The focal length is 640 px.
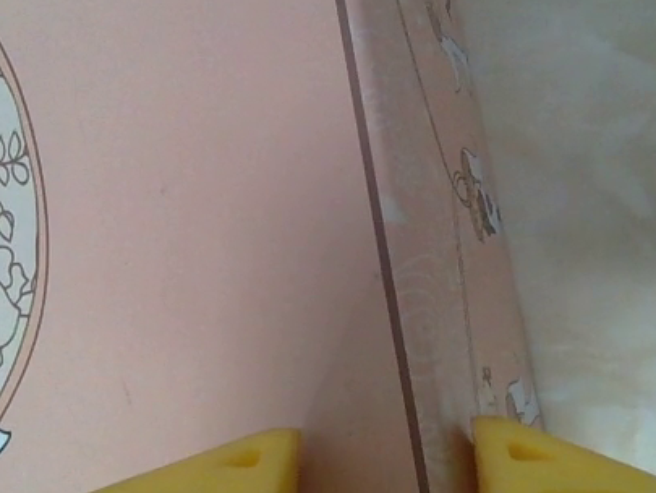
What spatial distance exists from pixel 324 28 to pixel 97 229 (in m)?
0.05

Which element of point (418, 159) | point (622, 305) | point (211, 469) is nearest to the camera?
point (211, 469)

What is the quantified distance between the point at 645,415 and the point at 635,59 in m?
0.09

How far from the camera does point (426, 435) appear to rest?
0.09 m

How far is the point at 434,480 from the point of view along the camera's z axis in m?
0.09

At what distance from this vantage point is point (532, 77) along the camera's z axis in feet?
0.53

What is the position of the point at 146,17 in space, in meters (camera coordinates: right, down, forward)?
(-0.030, -0.038, 0.106)

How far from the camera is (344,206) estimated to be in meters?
0.09

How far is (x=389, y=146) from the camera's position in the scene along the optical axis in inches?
3.50

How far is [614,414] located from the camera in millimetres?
154

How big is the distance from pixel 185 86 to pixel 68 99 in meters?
0.03

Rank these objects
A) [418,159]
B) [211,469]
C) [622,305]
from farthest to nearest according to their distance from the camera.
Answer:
[622,305]
[418,159]
[211,469]

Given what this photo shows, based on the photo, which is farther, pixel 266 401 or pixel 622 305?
pixel 622 305

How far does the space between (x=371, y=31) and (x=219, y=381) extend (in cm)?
5.7

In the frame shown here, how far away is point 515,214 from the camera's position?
16.4cm

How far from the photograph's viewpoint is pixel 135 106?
0.11 m

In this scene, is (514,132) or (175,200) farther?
(514,132)

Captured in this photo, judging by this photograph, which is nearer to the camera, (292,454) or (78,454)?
(292,454)

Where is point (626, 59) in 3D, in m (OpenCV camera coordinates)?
(0.075, -0.047, 0.152)

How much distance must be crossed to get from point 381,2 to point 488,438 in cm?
6.7

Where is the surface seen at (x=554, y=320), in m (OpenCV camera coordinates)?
(0.058, 0.019, 0.160)

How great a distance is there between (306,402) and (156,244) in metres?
0.04

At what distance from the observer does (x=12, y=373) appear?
120 millimetres
